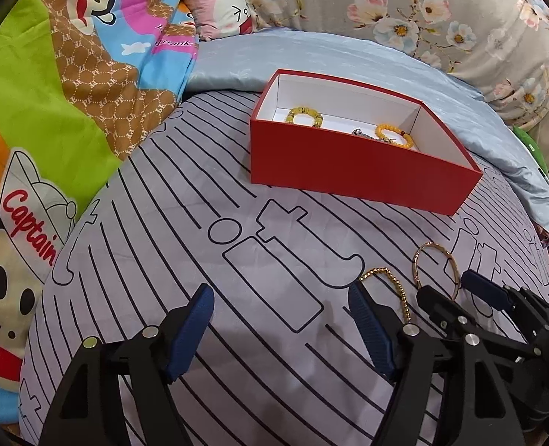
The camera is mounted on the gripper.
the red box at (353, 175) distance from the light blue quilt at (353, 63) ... 50 centimeters.
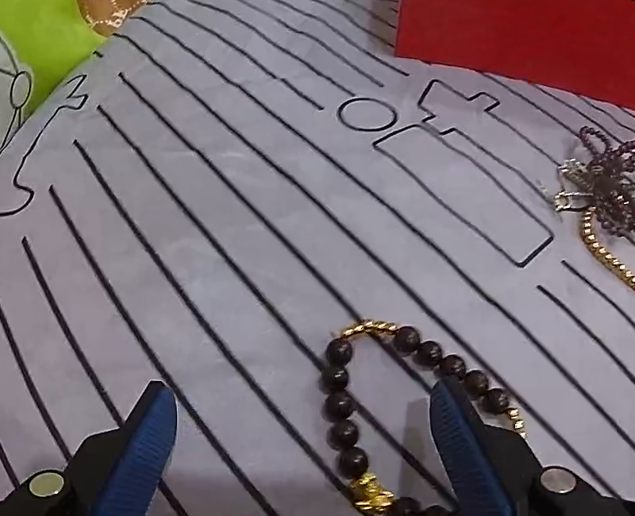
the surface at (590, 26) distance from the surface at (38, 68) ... 28 centimeters.
